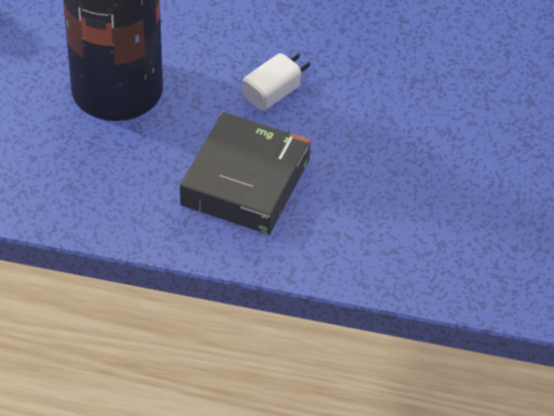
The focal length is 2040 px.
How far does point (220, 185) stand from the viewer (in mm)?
1583

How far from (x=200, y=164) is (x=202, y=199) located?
0.099ft

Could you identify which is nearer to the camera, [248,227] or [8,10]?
[248,227]

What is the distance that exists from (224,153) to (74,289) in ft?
3.029

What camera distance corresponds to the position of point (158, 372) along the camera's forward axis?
7.931 ft

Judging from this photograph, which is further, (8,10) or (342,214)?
(8,10)

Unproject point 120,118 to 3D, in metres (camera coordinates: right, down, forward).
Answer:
(-0.127, -0.073, 1.656)

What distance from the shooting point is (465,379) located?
241.9 cm

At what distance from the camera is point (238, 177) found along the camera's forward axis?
158.9 centimetres

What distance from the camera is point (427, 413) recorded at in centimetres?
238.7

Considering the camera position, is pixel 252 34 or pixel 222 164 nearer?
pixel 222 164

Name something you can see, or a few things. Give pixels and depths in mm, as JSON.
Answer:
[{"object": "box", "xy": [245, 172], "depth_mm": 1592}]

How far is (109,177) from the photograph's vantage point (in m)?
1.621

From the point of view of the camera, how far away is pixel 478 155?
1.642 metres

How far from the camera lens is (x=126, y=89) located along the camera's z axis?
5.352 ft

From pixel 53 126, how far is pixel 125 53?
0.100m

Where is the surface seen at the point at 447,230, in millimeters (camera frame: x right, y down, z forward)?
(134, 17, 1593)

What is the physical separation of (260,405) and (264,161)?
0.835 meters
